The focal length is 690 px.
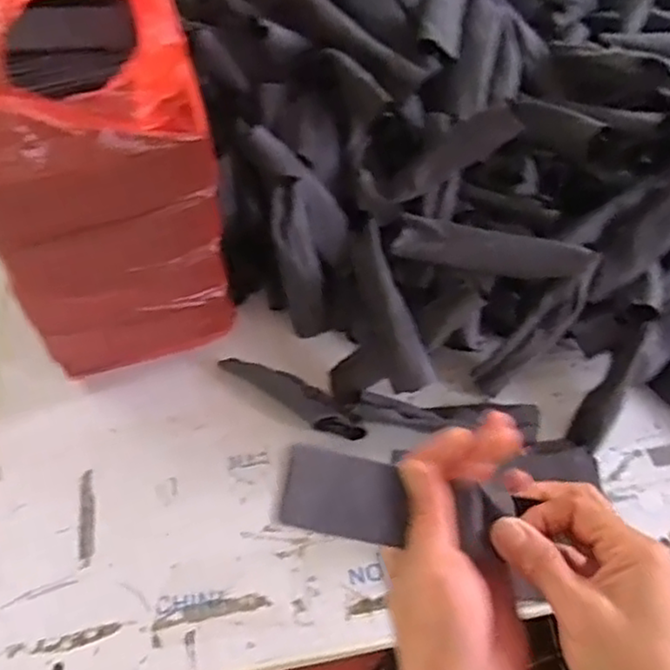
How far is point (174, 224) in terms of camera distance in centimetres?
51.9

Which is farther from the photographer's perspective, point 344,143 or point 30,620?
point 344,143

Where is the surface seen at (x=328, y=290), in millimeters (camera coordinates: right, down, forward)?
(-6, -41, 630)

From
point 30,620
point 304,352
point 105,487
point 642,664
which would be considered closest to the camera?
point 642,664

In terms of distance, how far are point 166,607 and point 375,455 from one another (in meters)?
0.20

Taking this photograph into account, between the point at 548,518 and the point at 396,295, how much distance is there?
0.796 feet

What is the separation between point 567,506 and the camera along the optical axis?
366 mm

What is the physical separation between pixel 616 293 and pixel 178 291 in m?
0.36

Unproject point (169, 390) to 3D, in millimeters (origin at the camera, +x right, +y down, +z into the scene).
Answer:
(-147, 49, 611)

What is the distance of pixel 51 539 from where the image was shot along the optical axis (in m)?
0.54

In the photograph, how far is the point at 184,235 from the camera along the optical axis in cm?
53.0

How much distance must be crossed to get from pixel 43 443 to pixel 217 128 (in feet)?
1.01

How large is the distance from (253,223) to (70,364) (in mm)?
197

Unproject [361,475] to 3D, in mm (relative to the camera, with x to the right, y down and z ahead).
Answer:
(14, 75, 368)

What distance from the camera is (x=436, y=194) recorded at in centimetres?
57.6

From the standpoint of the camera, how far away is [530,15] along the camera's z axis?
0.68m

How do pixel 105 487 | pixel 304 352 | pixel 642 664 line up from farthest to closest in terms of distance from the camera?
pixel 304 352, pixel 105 487, pixel 642 664

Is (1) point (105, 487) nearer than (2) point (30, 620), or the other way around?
(2) point (30, 620)

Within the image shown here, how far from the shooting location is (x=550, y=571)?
0.34 metres

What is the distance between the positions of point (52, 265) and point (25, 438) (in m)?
0.18

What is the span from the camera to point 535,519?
0.37 metres

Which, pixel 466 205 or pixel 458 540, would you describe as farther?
pixel 466 205

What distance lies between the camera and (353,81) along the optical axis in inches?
22.07
